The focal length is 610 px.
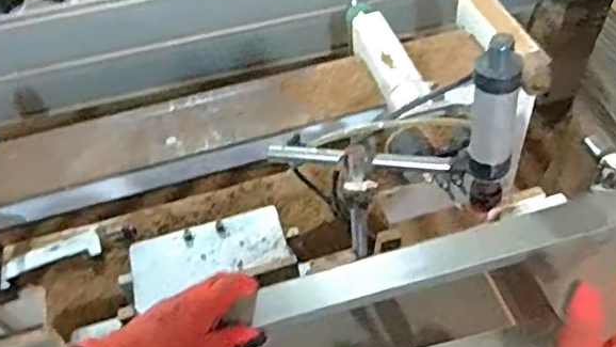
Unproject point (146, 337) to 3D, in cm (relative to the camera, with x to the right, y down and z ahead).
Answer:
(-14.9, 15.1, 56.5)

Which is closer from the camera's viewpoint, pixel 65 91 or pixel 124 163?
pixel 124 163

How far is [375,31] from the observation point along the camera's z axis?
106.7cm

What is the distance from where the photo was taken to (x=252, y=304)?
628mm

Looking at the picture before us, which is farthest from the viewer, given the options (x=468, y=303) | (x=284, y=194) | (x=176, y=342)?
(x=284, y=194)

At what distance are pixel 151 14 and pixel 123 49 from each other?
0.396 feet

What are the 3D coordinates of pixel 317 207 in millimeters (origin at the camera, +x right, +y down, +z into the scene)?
(18, 66, 1177)

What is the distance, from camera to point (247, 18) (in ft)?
4.910

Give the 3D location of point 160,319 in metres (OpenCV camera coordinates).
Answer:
(-0.139, 0.137, 0.577)

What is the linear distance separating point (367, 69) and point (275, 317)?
1.901ft

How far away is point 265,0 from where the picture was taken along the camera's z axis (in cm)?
146.7

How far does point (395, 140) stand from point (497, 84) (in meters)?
0.300

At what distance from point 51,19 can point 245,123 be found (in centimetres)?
61.3

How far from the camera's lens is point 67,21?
136.5cm

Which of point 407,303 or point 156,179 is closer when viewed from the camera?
point 407,303

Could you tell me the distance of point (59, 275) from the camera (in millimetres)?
1127

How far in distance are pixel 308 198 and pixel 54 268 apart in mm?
485

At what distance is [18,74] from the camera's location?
1425 millimetres

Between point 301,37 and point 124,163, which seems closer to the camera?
point 124,163

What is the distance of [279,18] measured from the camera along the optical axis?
151.2cm

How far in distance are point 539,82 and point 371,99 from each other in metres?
0.271

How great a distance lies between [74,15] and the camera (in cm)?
135.6

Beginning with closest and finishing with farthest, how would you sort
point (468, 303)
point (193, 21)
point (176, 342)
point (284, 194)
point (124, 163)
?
point (176, 342) → point (468, 303) → point (124, 163) → point (284, 194) → point (193, 21)
